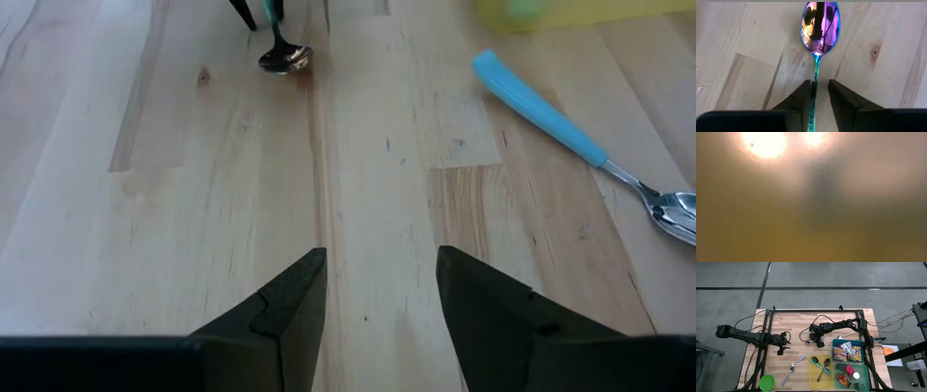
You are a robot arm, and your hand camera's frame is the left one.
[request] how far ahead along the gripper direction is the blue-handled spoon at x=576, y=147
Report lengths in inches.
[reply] About 3 in
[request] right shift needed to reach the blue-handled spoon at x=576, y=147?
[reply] Yes
